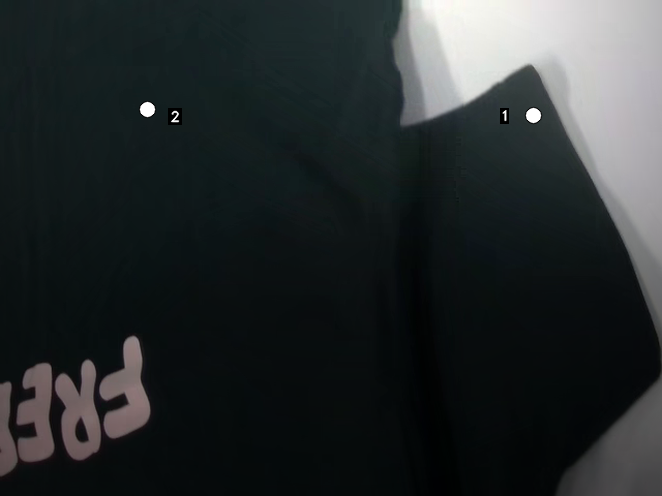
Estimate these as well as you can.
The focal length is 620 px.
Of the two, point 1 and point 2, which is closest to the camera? point 1
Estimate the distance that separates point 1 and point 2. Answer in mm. 231 millimetres
